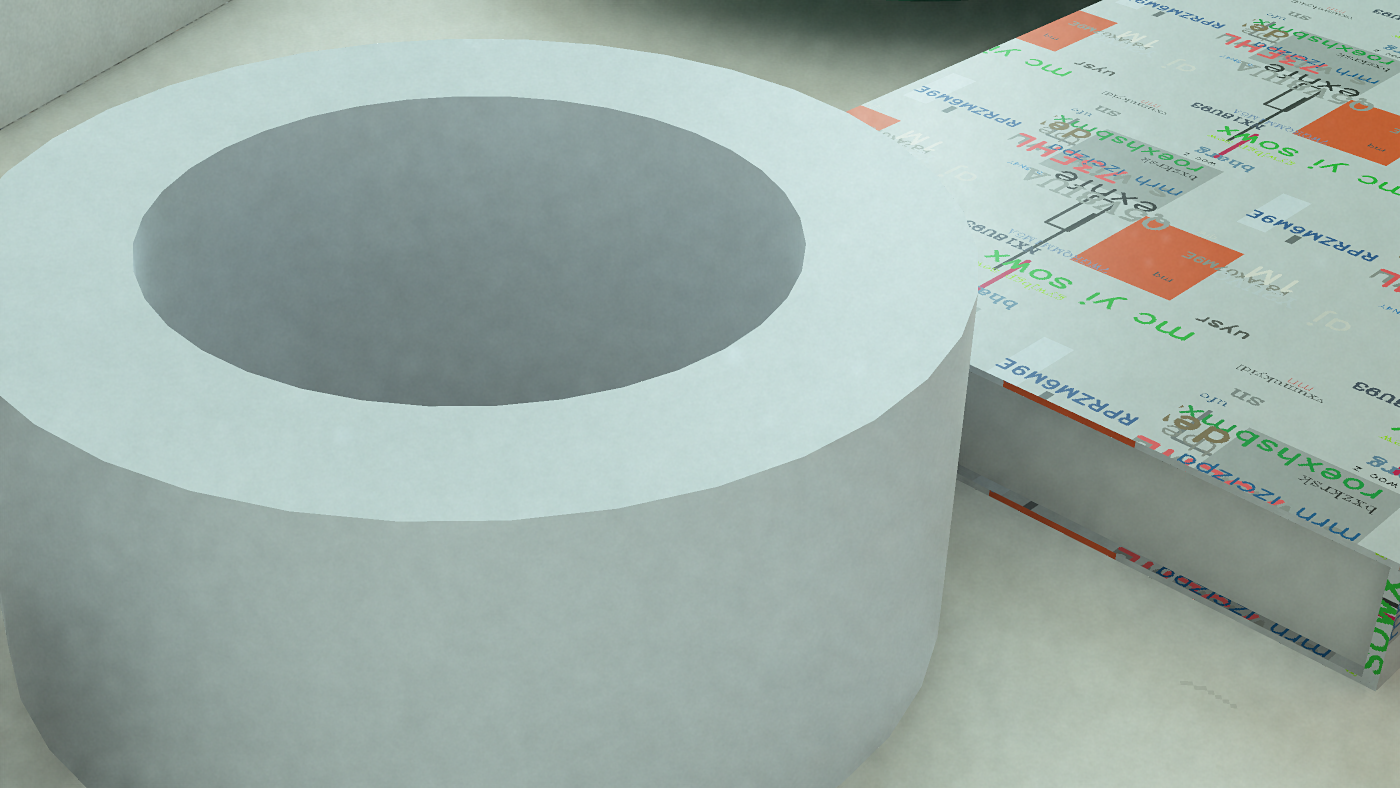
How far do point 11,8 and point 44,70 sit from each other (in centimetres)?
1.5

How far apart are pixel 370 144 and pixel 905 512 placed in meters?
0.093

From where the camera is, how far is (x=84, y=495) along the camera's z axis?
19.7cm

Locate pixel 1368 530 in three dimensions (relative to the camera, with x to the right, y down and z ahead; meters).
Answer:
(0.079, 0.016, 0.242)

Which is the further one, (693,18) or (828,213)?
(693,18)

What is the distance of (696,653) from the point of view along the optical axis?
202mm

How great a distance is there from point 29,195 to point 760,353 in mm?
90

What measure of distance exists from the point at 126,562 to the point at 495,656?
37 millimetres

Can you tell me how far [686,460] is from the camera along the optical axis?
7.72 inches

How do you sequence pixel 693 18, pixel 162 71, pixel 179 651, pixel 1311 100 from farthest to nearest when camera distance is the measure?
pixel 693 18 → pixel 162 71 → pixel 1311 100 → pixel 179 651

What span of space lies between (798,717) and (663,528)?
35mm

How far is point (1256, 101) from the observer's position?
1.145 feet

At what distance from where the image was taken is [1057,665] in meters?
0.247

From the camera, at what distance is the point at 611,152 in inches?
10.56

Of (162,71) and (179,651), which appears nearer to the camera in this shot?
(179,651)

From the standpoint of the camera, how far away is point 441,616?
19.2 cm

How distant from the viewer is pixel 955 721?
0.238 metres

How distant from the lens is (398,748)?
0.200 metres

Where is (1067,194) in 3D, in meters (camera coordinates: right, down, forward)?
(0.057, -0.031, 0.316)

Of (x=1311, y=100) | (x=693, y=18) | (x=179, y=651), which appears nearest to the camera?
(x=179, y=651)

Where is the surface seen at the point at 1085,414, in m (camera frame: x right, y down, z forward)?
(0.049, 0.003, 0.262)

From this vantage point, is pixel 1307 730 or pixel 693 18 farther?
pixel 693 18

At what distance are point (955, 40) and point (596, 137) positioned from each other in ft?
0.548
